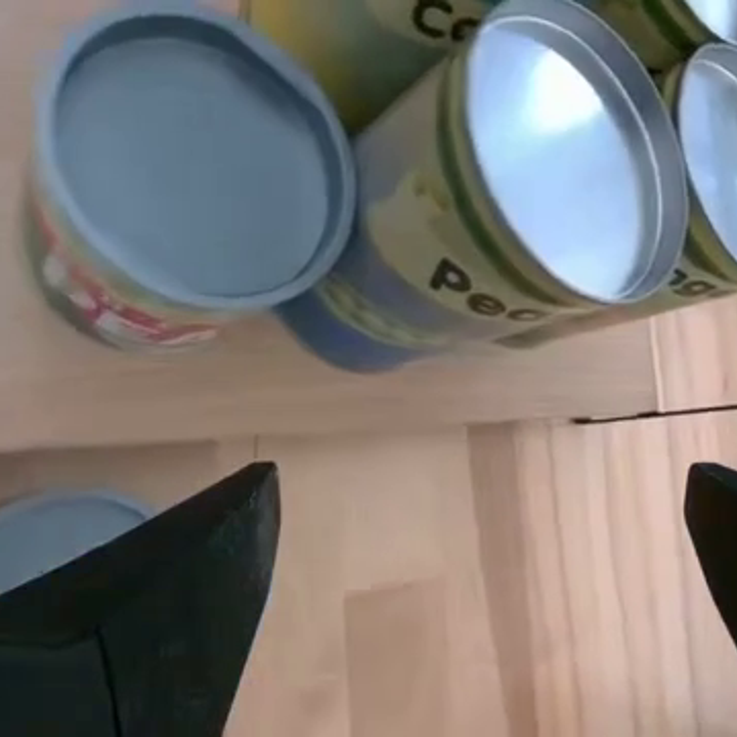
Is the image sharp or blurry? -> Somewhat blurry
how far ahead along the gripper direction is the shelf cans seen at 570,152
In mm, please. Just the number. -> 56
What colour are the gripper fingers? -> The gripper fingers are black.
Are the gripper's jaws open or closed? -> Open
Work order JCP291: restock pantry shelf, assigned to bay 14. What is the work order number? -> The work order number is JCP291.
